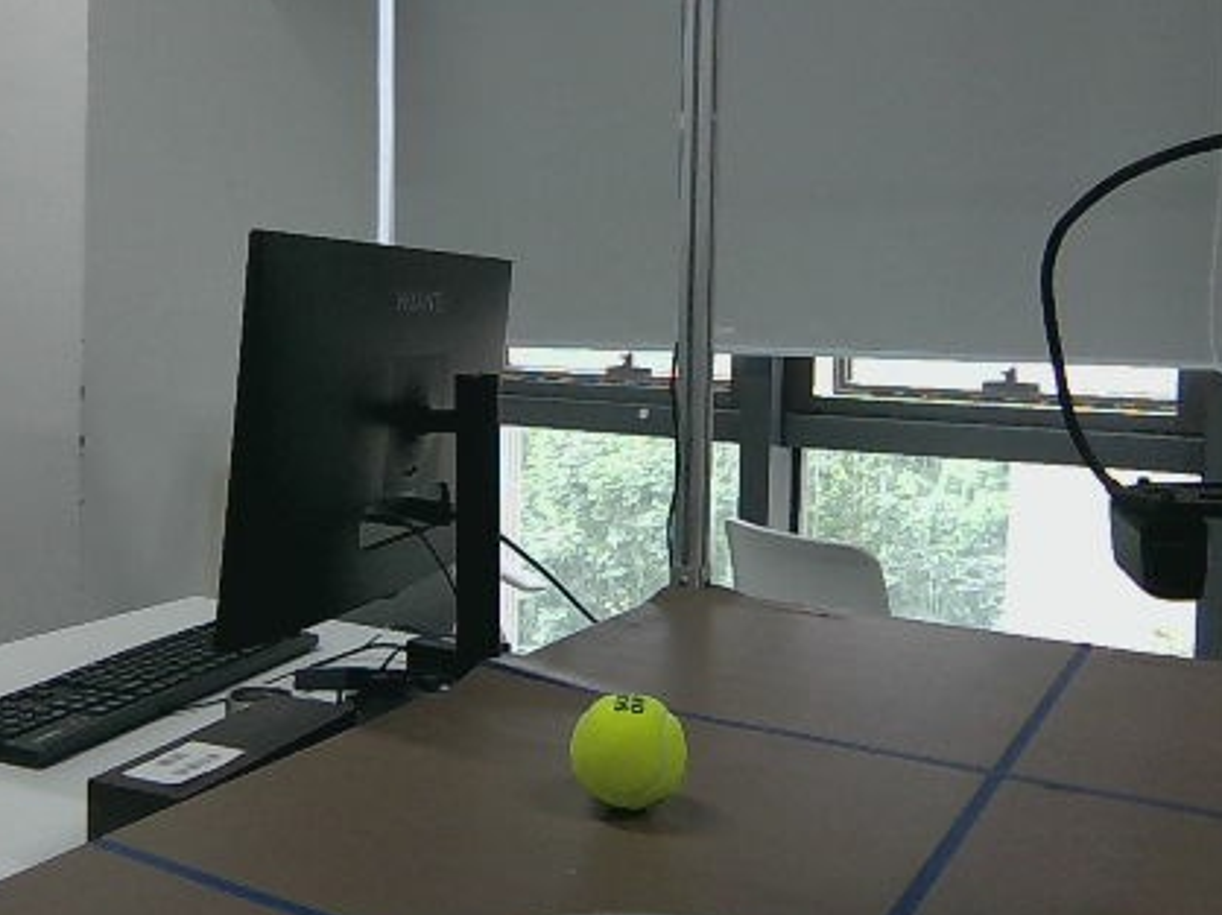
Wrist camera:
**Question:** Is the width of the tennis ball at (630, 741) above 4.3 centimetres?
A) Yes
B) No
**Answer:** A

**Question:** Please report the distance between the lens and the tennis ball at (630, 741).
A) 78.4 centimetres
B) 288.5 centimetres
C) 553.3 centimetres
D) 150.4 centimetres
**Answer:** A

